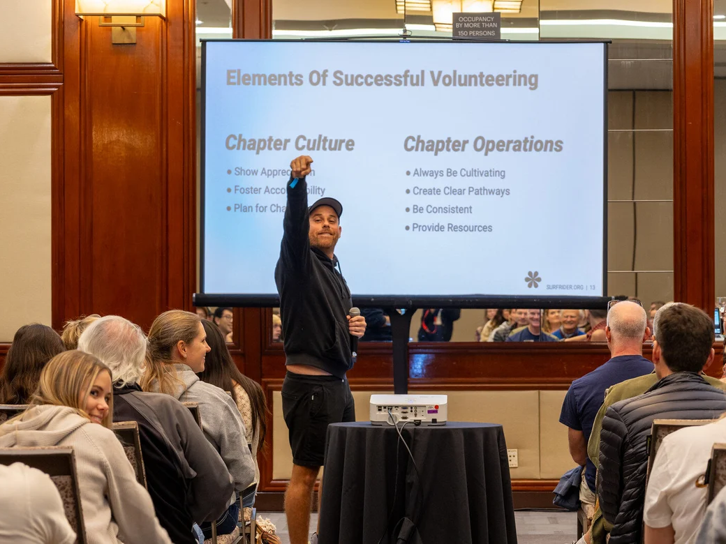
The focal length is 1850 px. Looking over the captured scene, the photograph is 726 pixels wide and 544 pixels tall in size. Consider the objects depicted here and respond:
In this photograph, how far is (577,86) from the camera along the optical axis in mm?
10076

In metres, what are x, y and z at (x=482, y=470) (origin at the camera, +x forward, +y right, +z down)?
(6.25, 0.40, 0.67)

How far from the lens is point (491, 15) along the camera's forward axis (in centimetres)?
1126

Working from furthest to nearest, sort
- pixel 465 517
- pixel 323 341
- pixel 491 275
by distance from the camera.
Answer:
pixel 491 275 > pixel 323 341 > pixel 465 517

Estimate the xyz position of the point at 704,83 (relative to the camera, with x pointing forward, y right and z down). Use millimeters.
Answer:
(11301, 2082, -1153)

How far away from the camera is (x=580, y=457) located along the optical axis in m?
6.96

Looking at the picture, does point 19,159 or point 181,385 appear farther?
point 19,159

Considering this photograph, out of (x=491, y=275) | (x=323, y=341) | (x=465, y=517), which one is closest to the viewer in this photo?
(x=465, y=517)

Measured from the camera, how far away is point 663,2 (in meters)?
11.4

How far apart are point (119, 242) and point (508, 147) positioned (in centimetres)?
262

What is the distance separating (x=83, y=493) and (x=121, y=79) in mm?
7407

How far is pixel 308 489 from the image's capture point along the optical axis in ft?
26.8

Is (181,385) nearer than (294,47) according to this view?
Yes

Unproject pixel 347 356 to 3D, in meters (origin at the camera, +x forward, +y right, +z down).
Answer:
(8.30, -0.07, 0.38)

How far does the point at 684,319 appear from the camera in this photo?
5.46 metres

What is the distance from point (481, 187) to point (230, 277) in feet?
4.74

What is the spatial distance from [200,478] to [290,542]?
8.69 feet

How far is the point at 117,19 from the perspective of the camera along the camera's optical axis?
1130 centimetres

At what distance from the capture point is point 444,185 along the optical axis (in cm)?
1009

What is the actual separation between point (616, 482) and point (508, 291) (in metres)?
4.55

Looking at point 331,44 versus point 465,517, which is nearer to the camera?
point 465,517

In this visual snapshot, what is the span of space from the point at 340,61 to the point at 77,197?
7.06 ft

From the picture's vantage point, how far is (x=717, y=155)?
447 inches
